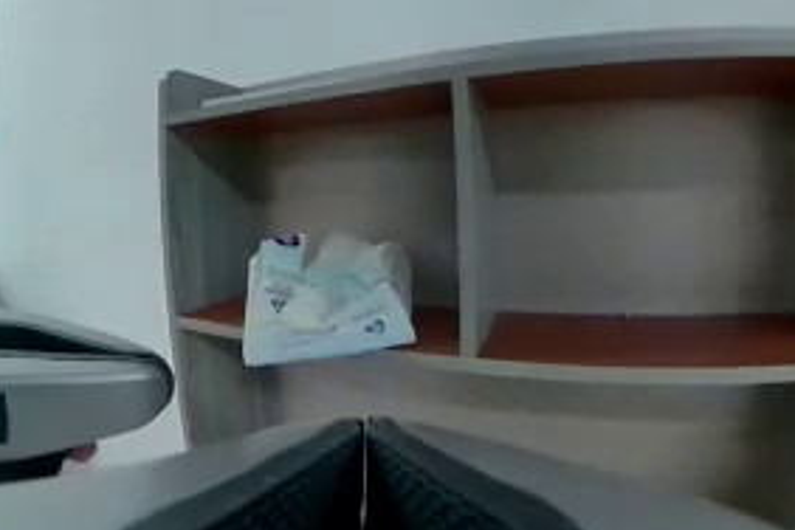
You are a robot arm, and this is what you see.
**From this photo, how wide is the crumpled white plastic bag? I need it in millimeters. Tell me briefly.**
131 mm

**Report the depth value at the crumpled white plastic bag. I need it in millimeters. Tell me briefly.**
Roughly 341 mm.

